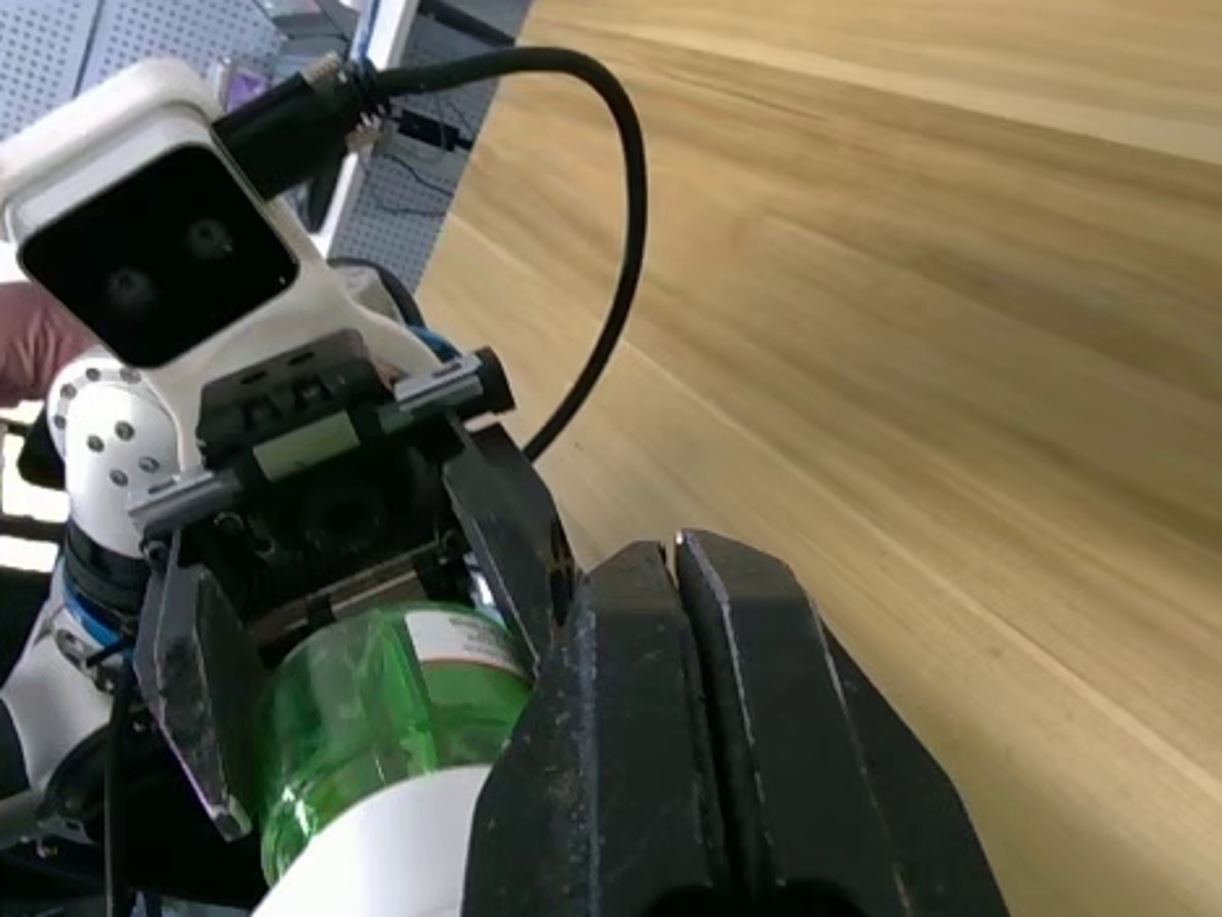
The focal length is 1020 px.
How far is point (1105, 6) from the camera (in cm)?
30.8
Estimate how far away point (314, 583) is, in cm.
20.5
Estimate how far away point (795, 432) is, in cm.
37.4
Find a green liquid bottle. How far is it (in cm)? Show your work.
Pixel: (392, 696)
Opposite edges: (259, 778), (508, 640)
Size in the image = sqrt((508 - 259)**2 + (778 - 640)**2) = 285 px
Actual size ~ 4.2 cm
Depth = focal length * actual size / size in the image = 1020 * 4.2 / 285 = 15.0 cm
